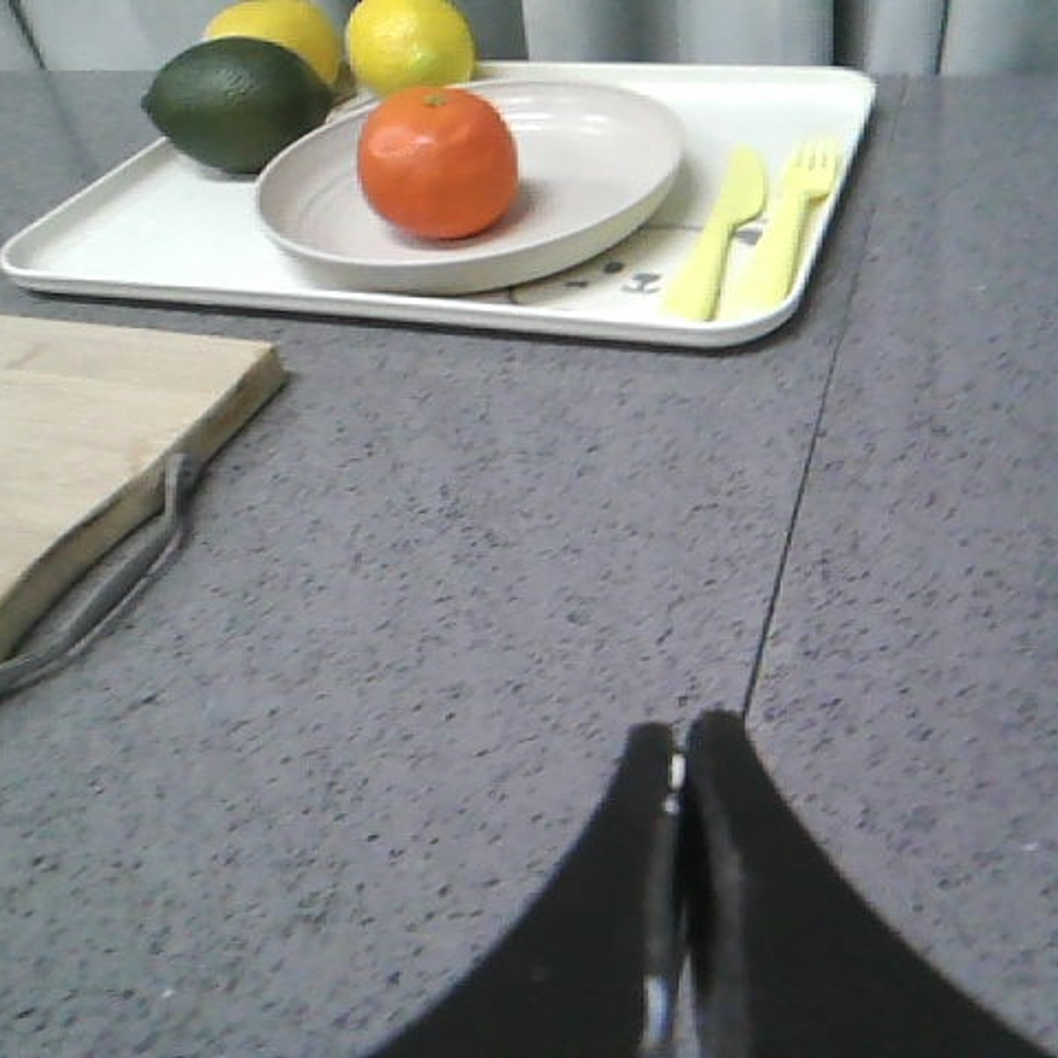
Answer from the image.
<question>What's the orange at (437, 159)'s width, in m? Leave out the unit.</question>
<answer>0.068</answer>
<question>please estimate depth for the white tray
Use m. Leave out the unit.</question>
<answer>0.538</answer>
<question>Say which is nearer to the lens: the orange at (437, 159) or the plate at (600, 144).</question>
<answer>orange</answer>
